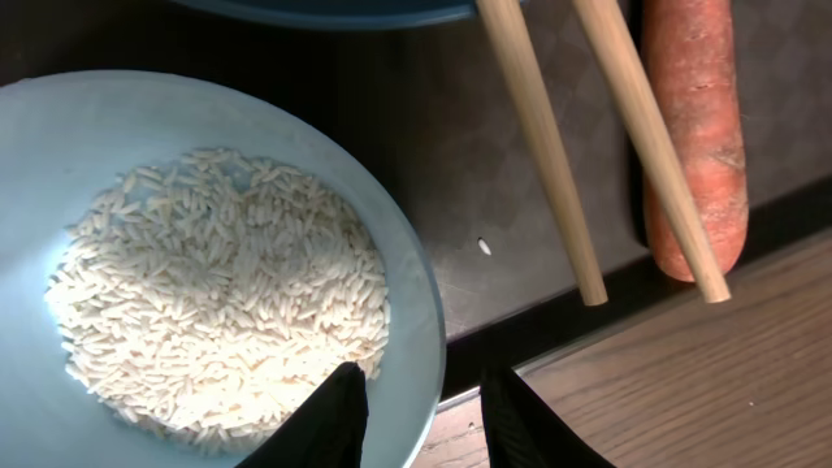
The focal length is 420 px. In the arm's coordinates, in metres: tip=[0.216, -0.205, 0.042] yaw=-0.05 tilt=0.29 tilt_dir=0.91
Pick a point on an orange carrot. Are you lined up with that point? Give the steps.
Orange carrot: at (689, 34)
Spot straight below the gripper: (397, 324)
Offset right in the picture ≈ 0.081 m
Offset up in the picture ≈ 0.083 m
Picture right, in the arm's axes = (cos(yaw), sin(yaw)) = (cos(-0.05), sin(-0.05)) = (0.999, -0.050)
Picture up, in the arm's axes = (-sin(yaw), cos(yaw)) = (0.050, 0.999)
Move = offset right · picture right + offset up · picture up = 0.081 · (0.999, -0.050) + 0.083 · (0.050, 0.999) = (0.085, 0.079) m
Target = tip + move = (0.216, -0.205) + (0.085, 0.079) = (0.301, -0.126) m
Length of the move = √(0.085² + 0.079²) = 0.116 m
Lined up (within 0.02 m)? 0.116 ≥ 0.02, so no
